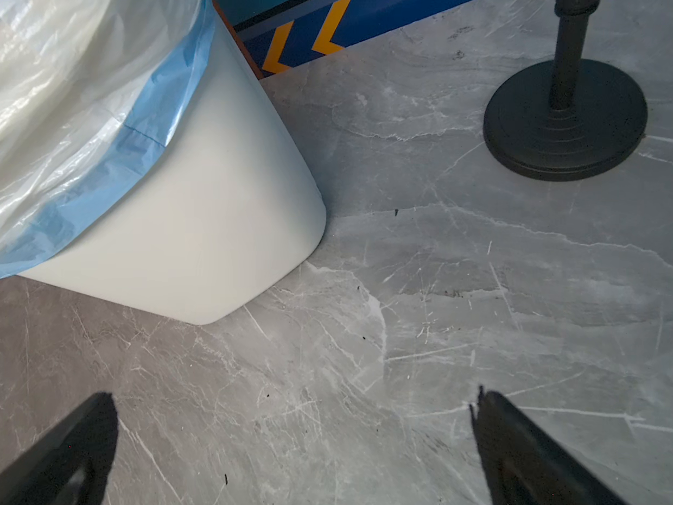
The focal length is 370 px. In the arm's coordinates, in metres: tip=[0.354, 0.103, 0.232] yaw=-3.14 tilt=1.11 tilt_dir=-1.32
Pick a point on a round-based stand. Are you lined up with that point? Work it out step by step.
Round-based stand: pixel (572, 142)
Where the gripper would land if it went straight down: (429, 437)
Error right in the image: about 0.152 m
Error up in the image: about 0.186 m
Image right, in the arm's axes = (cos(yaw), sin(yaw)) = (cos(-3.14), sin(-3.14)) = (-1.000, -0.002)
Image up, in the arm's axes = (-sin(yaw), cos(yaw)) = (0.002, -1.000)
Move = error right * image right + error up * image up = 0.152 * (-1.000, -0.002) + 0.186 * (0.002, -1.000) = (-0.152, -0.186) m
Goal = tip + move = (0.354, 0.103) + (-0.152, -0.186) = (0.202, -0.083) m
Distance to move = sqrt((-0.152)^2 + (-0.186)^2) = 0.240 m
Lined up (within 0.02 m)? 0.240 >= 0.02, so no
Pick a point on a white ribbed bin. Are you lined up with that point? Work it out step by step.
White ribbed bin: pixel (217, 223)
Where the gripper would land if it went straight down: (429, 437)
Error right in the image: about -0.102 m
Error up in the image: about 0.123 m
Image right, in the arm's axes = (cos(yaw), sin(yaw)) = (cos(-3.14), sin(-3.14)) = (-1.000, -0.002)
Image up, in the arm's axes = (-sin(yaw), cos(yaw)) = (0.002, -1.000)
Move = error right * image right + error up * image up = -0.102 * (-1.000, -0.002) + 0.123 * (0.002, -1.000) = (0.102, -0.123) m
Goal = tip + move = (0.354, 0.103) + (0.102, -0.123) = (0.456, -0.020) m
Distance to move = sqrt(0.102^2 + (-0.123)^2) = 0.160 m
Lined up (within 0.02 m)? 0.160 >= 0.02, so no
